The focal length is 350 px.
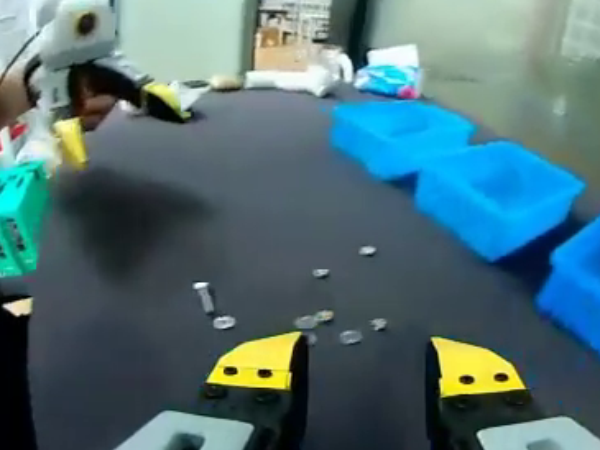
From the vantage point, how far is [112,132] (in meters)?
0.443

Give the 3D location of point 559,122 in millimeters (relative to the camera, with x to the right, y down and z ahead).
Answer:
(418, -158, 430)

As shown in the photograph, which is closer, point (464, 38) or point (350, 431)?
point (350, 431)

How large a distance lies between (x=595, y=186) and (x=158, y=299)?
59.2 centimetres

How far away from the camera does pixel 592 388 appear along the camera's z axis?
0.490ft

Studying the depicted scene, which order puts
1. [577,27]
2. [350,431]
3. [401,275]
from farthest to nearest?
[577,27], [401,275], [350,431]

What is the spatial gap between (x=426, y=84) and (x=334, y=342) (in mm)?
653

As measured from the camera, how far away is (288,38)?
4294 millimetres

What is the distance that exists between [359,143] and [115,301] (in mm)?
298

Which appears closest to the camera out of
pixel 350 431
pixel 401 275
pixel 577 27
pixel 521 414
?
pixel 521 414

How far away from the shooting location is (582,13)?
1.060 feet

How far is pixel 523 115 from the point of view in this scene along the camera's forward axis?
489 millimetres

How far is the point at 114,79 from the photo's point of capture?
0.287m

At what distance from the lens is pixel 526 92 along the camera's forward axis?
1.537 feet

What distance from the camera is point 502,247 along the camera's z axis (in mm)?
249

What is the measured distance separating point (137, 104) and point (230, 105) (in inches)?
10.49

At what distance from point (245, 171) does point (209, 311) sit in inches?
7.52

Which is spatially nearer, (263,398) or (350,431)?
(263,398)

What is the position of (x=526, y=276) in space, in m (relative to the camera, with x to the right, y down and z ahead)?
(0.186, 0.050, 0.245)

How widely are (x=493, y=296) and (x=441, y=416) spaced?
0.650 feet

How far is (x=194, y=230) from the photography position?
284mm

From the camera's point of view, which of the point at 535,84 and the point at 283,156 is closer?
the point at 283,156

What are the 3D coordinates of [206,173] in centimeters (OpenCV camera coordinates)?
(-10.2, -5.3, 36.4)
